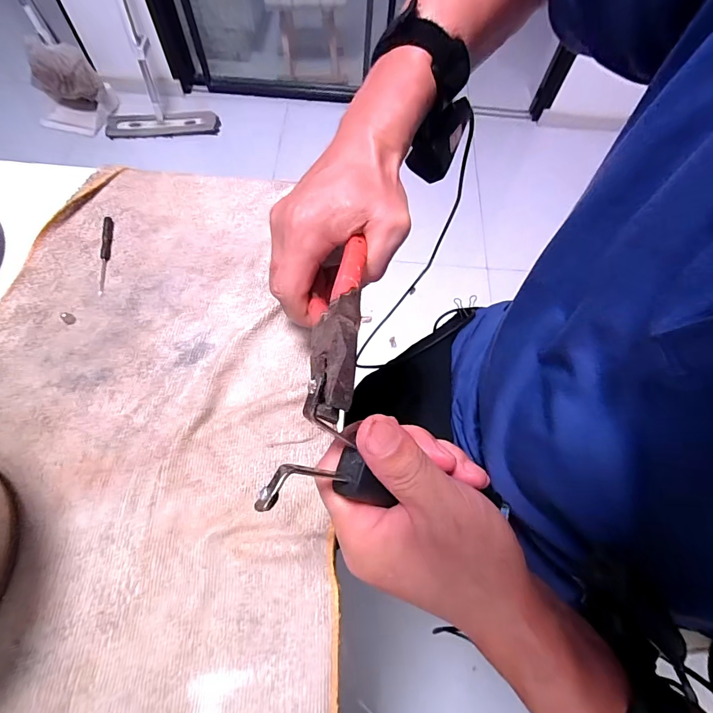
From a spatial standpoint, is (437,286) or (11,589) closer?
(11,589)

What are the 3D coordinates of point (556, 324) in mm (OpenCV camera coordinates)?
(145, -23, 275)

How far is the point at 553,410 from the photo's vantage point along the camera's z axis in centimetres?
28.3

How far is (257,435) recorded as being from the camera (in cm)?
27.8

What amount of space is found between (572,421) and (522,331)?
0.263ft

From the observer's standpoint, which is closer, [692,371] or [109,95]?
[692,371]

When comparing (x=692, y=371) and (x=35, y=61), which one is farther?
(x=35, y=61)

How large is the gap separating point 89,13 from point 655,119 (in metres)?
1.788

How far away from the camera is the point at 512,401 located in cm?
32.0

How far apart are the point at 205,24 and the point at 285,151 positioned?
50.1 cm

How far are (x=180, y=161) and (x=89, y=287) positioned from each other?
1.489 metres

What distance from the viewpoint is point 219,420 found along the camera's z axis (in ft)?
0.916

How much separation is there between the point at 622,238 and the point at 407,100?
16.3cm

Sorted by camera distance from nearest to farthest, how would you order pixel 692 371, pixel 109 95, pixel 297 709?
pixel 692 371, pixel 297 709, pixel 109 95

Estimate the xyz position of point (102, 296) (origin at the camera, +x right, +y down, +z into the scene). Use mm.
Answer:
(-214, -50, 318)

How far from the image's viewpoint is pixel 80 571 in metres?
0.236

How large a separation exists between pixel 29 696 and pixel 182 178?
0.403m

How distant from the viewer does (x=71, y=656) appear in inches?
8.60

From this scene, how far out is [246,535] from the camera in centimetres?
24.8

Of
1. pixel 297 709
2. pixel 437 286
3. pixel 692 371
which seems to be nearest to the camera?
pixel 692 371

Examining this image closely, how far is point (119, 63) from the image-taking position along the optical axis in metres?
1.364

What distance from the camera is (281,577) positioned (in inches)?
9.43

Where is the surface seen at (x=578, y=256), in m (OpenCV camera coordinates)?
(0.151, -0.068, 0.257)
